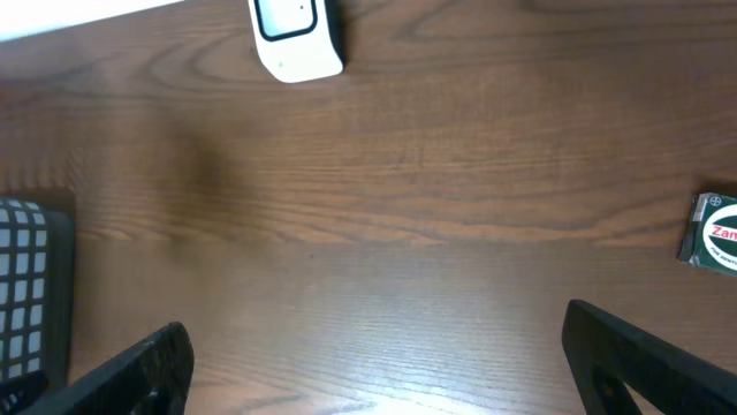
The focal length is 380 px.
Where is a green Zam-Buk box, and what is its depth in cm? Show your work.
Position in the image: (709, 240)
Opposite edges: (707, 267), (723, 197)
Size in the image = √((723 − 707)² + (267 − 197)²) = 72 px
Physical size ≈ 6.1 cm
Distance from the camera = focal length × physical size ÷ size in the image = 380 × 6.1 ÷ 72 = 32.2 cm
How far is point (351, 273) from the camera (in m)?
0.433
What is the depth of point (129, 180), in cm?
55.0
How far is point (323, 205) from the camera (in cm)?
45.1
